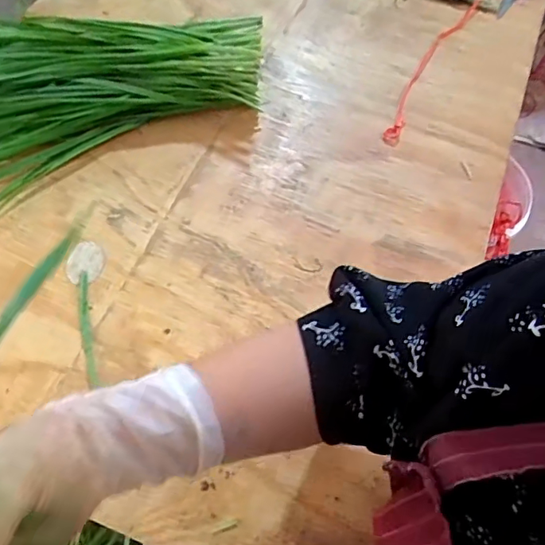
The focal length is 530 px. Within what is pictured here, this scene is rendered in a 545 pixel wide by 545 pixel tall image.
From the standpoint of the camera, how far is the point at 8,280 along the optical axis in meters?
0.488

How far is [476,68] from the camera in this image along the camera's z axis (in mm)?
688

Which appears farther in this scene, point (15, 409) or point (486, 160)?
point (486, 160)

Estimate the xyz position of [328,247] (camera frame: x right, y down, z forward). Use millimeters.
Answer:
(56, -25, 529)

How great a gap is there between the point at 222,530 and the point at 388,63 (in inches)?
22.42

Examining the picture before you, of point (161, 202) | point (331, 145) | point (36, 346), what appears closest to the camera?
point (36, 346)

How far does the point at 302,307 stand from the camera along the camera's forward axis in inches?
19.51

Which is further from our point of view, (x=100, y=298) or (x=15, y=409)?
(x=100, y=298)

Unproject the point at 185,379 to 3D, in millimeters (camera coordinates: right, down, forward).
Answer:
(-48, 59, 297)

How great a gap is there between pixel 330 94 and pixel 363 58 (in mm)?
87

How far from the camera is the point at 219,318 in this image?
0.487 metres

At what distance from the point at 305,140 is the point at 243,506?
1.255 feet

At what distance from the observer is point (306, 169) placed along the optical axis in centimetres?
57.6

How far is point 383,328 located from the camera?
0.313 meters

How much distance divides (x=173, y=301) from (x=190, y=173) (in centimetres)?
14.9

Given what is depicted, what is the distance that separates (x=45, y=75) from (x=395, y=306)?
0.453 m

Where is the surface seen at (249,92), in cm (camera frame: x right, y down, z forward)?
(-2.6, -20.2, 60.1)

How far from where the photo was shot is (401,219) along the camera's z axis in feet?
1.827

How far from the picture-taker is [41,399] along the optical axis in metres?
0.442

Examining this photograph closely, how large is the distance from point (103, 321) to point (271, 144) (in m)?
0.265

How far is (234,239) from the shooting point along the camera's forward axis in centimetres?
52.9

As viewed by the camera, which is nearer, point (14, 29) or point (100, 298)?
point (100, 298)

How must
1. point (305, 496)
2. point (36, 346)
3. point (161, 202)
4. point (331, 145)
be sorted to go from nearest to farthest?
1. point (305, 496)
2. point (36, 346)
3. point (161, 202)
4. point (331, 145)
